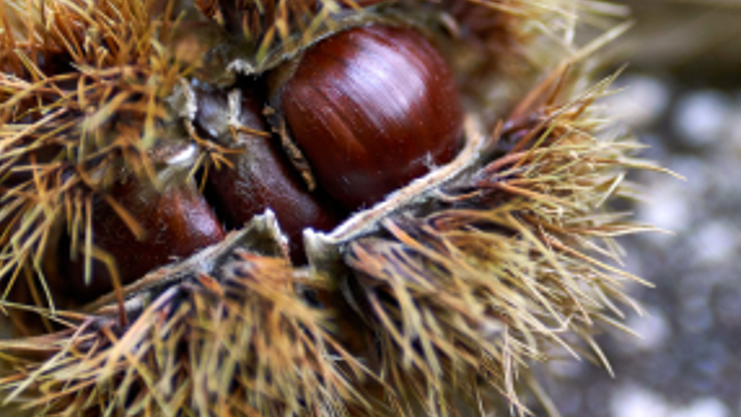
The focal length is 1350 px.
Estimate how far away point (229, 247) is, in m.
0.15
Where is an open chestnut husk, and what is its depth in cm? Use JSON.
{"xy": [257, 174], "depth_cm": 15.1}
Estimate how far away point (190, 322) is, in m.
0.14
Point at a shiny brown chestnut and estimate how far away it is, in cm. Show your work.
Pixel: (371, 112)
Edges: (288, 133), (459, 91)
Apparent size = √((459 − 288)² + (133 − 91)²) = 176 px
Physical size ≈ 2.0 cm
Distance = focal length × physical size / apparent size = 1350 × 2.0 / 176 = 15.3 cm
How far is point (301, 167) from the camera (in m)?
0.15
